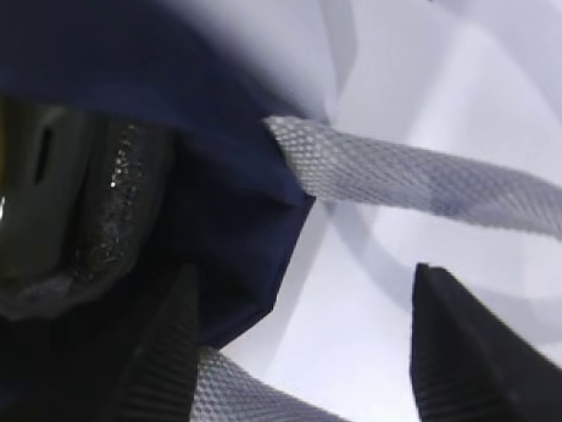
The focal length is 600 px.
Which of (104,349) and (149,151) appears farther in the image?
(149,151)

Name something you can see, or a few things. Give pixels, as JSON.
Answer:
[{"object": "handle", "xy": [462, 193]}]

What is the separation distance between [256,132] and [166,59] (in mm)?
26

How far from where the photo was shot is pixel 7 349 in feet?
0.514

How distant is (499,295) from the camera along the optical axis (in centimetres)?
21.7

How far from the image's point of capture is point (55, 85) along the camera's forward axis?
0.366 ft

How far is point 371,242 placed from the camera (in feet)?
0.735

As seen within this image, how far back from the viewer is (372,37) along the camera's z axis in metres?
0.198

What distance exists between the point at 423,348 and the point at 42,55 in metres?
0.086

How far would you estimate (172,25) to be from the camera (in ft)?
0.398

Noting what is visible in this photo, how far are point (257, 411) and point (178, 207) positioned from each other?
0.067 m

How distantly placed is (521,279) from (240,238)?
10.5cm

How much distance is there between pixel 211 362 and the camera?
6.05 inches

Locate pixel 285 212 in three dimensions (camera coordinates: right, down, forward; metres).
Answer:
(0.001, 0.001, 0.171)

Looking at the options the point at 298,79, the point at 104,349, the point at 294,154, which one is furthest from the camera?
the point at 298,79

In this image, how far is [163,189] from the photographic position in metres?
0.193

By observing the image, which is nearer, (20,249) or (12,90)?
(12,90)

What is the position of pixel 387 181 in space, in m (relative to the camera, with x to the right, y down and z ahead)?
(0.024, -0.007, 0.135)
